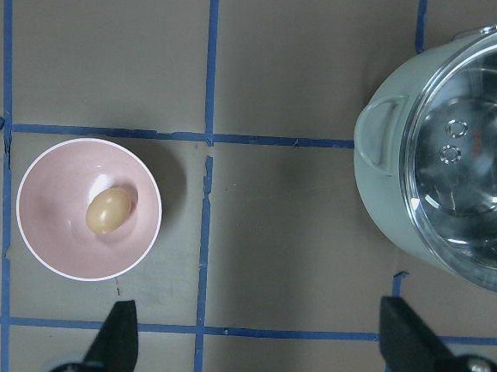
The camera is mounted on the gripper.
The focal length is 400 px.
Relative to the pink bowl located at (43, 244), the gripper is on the right.
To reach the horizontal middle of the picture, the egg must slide right.
